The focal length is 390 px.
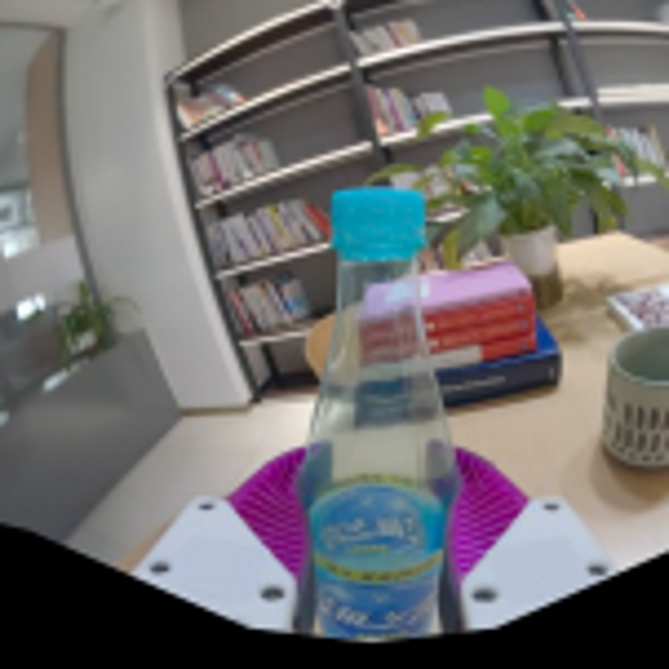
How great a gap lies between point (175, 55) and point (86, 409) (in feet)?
7.204

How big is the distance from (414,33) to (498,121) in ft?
4.852

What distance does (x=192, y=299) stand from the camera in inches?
83.25

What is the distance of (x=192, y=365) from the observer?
7.605 ft

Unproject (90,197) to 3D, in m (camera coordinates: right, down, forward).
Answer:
(-1.652, -0.841, 2.069)

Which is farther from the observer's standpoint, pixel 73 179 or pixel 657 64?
pixel 73 179

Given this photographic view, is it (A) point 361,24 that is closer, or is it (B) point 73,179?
(A) point 361,24

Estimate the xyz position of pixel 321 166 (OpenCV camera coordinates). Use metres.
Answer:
(-0.080, -0.834, 1.806)

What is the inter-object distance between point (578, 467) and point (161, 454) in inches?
89.87

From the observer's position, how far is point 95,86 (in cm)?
175.7

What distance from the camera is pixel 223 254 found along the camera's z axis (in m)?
2.193

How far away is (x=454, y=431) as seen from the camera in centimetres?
38.0

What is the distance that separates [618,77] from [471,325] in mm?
2125

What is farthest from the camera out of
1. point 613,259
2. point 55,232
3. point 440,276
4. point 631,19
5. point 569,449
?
point 55,232

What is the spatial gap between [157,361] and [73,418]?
31.41 inches

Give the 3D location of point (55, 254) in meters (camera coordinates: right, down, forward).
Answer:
(-1.898, -0.457, 2.038)

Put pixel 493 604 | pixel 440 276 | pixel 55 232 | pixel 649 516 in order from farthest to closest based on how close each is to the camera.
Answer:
pixel 55 232, pixel 440 276, pixel 649 516, pixel 493 604

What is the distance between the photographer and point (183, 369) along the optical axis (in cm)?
235.9

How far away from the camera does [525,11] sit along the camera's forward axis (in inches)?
51.92

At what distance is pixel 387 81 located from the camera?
1722mm

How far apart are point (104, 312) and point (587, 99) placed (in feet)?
9.584

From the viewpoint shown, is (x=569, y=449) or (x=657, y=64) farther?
(x=657, y=64)

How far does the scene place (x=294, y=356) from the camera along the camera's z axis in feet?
8.420
